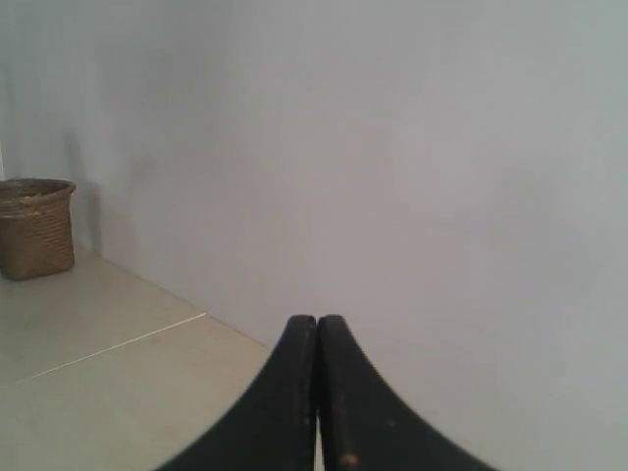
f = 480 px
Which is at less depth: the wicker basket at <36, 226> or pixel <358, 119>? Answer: Pixel <358, 119>
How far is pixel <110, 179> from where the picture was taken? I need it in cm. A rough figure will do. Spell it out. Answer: One hundred four centimetres
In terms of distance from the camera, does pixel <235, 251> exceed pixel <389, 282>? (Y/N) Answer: Y
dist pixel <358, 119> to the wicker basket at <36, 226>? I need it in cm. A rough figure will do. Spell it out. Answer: Eighty centimetres
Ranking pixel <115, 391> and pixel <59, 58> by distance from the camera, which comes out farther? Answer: Pixel <59, 58>
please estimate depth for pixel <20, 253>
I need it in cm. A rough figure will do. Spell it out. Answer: One hundred five centimetres
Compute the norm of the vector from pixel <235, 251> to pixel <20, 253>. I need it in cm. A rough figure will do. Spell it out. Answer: Fifty-four centimetres
